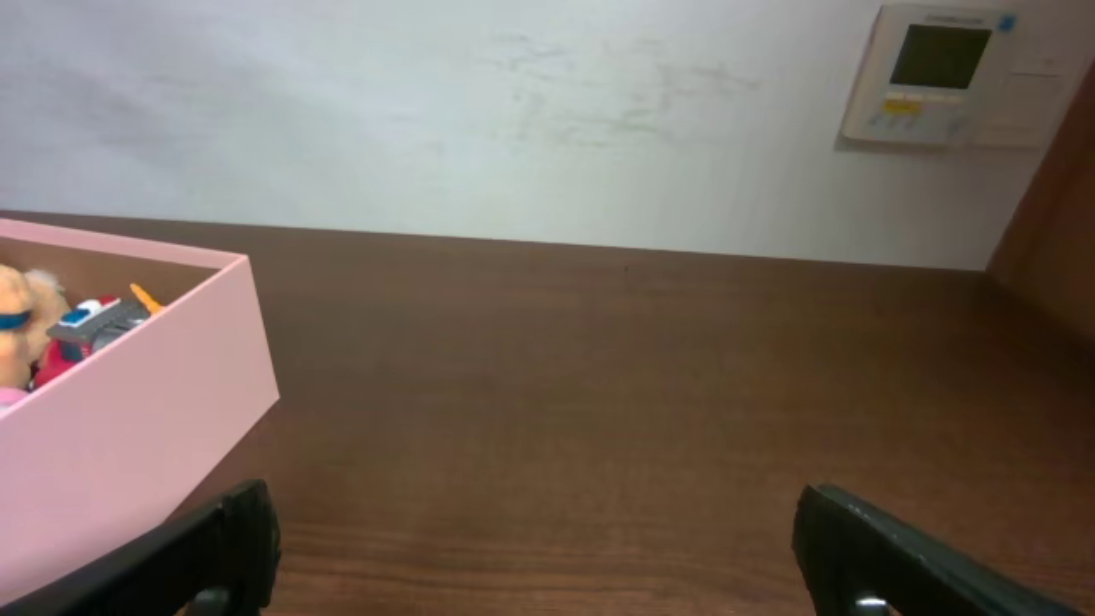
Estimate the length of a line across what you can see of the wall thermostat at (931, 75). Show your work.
Physical size ≈ 14.0 cm
Opposite edges: (861, 71), (1003, 80)
Size in the image = √((1003 − 861)² + (80 − 71)²) = 142 px
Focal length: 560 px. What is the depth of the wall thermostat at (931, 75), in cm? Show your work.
Depth = focal length × physical size / size in the image = 560 × 14.0 / 142 = 55.2 cm
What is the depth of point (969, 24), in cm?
50.6
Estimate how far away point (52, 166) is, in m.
0.576
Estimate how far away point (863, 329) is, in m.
0.514
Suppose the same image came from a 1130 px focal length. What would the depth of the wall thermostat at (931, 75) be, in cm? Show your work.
Depth = focal length × physical size / size in the image = 1130 × 14.0 / 142 = 111.4 cm
